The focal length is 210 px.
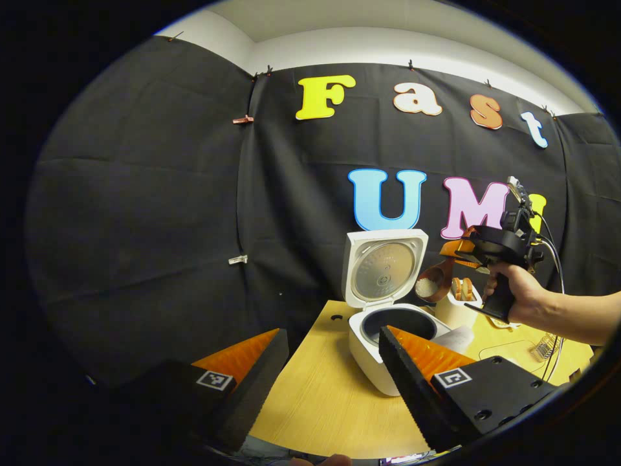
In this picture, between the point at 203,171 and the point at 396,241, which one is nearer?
the point at 396,241

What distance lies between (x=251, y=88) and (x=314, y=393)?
1.452 metres

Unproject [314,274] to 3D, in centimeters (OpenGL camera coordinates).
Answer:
(1.5, -21.5, -94.0)

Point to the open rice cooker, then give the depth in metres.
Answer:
(379, 304), 0.557 metres

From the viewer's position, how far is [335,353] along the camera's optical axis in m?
0.534

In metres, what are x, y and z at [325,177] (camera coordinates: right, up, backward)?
(0.059, 0.268, -0.853)

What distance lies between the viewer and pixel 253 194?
90.7 cm

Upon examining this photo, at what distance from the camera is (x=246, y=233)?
91.2 centimetres

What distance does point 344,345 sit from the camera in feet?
1.872

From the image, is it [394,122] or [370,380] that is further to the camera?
[394,122]

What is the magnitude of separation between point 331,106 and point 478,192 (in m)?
0.791

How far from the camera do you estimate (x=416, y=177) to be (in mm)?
747

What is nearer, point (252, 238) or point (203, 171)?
point (203, 171)

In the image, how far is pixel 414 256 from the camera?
51.8cm

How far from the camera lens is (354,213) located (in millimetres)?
846

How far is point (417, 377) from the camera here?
0.212ft

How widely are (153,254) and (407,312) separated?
794mm

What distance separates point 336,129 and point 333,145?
0.090 meters
